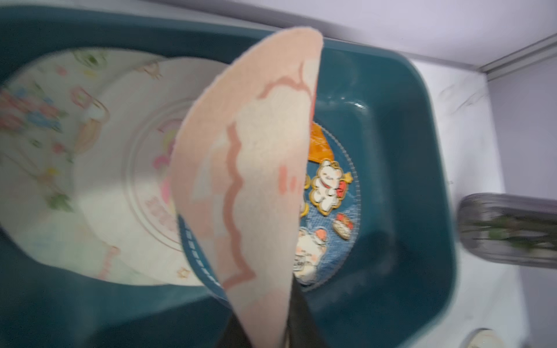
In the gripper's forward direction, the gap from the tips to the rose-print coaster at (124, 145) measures 6 cm.
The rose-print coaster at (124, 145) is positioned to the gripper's left.
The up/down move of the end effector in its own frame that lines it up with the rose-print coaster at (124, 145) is 4 cm up.
